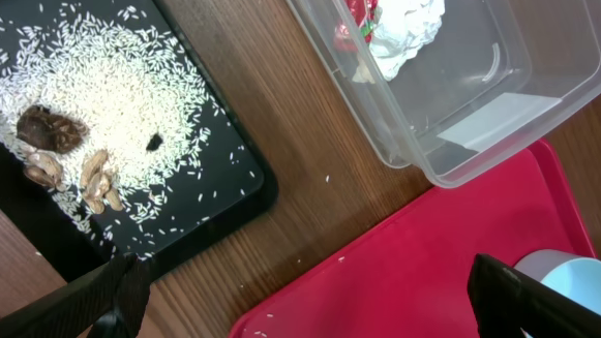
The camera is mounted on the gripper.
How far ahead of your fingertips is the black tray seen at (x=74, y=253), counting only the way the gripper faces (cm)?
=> Estimated 15.4 cm.
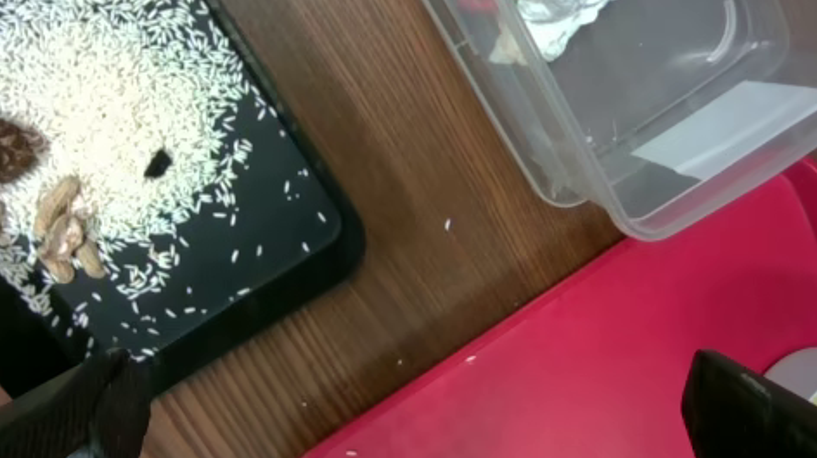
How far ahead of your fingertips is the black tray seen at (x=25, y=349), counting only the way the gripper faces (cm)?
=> Estimated 15.4 cm.
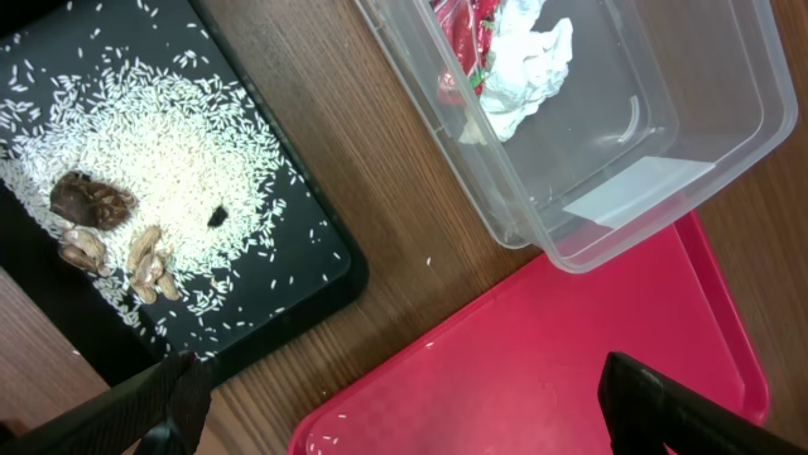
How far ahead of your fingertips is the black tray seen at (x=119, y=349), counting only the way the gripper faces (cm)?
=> Estimated 15.4 cm.
